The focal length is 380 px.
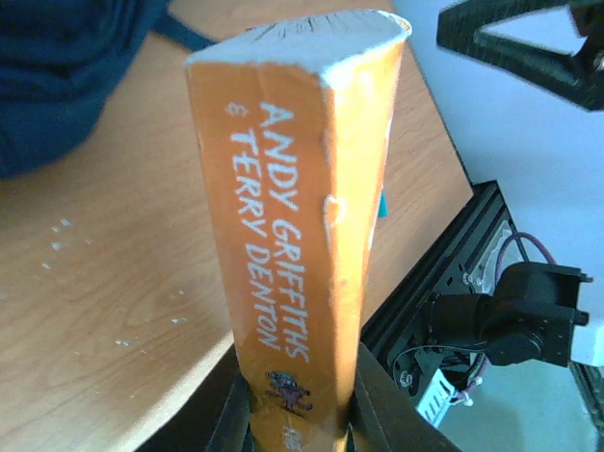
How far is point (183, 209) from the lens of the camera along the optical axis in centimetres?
27.5

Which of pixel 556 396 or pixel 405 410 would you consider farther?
pixel 556 396

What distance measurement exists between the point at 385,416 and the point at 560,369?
0.792 metres

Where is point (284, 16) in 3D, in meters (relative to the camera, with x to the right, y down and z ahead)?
(-0.018, -0.216, 0.387)

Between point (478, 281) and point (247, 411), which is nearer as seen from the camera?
point (247, 411)

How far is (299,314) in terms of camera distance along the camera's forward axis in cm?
6.1

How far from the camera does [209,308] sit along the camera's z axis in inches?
10.77

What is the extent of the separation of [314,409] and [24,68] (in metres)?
0.222

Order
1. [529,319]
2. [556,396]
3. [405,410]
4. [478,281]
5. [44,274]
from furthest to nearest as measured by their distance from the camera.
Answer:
[556,396] → [478,281] → [529,319] → [44,274] → [405,410]

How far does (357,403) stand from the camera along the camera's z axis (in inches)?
2.65

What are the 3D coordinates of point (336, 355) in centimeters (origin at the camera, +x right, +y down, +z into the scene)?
(0.6, 2.2, 6.4)

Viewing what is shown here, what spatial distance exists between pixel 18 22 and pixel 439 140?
0.499 metres

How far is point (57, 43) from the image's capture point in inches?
8.03

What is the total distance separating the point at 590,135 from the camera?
52.9 centimetres

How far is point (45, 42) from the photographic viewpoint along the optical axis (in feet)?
0.654

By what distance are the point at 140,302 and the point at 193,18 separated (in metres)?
0.234

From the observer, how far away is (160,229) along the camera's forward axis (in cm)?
26.1

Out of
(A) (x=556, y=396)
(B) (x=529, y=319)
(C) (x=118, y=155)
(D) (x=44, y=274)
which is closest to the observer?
(D) (x=44, y=274)

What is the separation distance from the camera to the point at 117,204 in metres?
0.246

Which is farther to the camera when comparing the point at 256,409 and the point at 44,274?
the point at 44,274

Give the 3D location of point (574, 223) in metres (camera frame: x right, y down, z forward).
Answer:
(0.431, -0.004, 0.595)

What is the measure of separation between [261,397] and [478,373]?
479mm

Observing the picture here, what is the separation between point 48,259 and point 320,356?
0.214m
